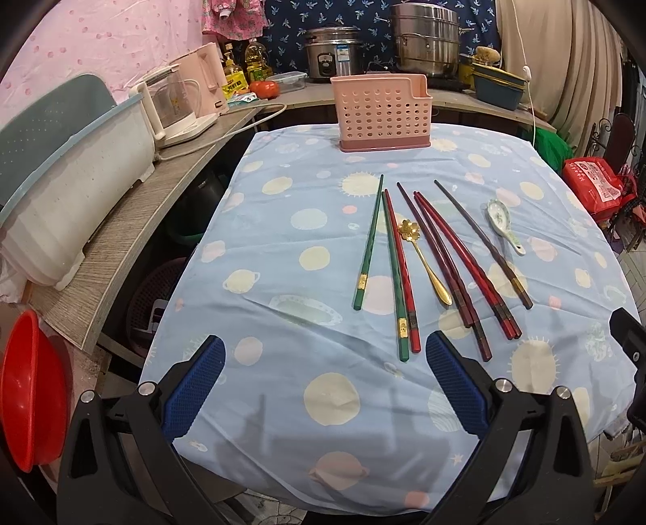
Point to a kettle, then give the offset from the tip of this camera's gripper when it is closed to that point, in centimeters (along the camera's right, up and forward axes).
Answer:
[177,105], offset (-37.6, 43.7, 33.3)

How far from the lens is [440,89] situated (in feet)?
2.329

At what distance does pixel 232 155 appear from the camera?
0.689m

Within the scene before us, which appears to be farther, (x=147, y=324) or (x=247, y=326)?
(x=147, y=324)

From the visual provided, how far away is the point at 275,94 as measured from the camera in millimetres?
745

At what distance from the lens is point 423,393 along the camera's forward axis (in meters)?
0.172

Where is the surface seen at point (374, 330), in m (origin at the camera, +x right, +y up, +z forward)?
(0.046, -0.063, 0.217)

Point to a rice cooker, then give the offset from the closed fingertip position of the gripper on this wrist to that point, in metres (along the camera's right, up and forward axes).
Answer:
[331,53], offset (0.032, 0.854, 0.589)

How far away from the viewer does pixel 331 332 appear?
8.73 inches

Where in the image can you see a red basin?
(28,387)

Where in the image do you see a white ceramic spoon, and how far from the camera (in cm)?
[503, 224], 27.2 cm

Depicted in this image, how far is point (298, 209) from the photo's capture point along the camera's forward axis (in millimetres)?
346

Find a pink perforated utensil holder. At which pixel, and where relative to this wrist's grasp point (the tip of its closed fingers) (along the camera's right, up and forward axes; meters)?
(382, 113), offset (0.106, 0.303, 0.253)

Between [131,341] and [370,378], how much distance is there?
569mm

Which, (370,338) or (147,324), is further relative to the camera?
(147,324)

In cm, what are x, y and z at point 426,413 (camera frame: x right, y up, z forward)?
(8.3, -12.2, 16.1)

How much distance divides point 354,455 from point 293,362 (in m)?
0.099

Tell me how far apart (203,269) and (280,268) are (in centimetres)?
11.0

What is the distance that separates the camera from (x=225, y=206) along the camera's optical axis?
390mm

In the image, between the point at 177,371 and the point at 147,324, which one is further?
the point at 147,324

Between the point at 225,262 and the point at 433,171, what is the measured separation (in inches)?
13.83

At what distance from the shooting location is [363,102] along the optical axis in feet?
1.213

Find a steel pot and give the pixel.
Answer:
(424, 40)
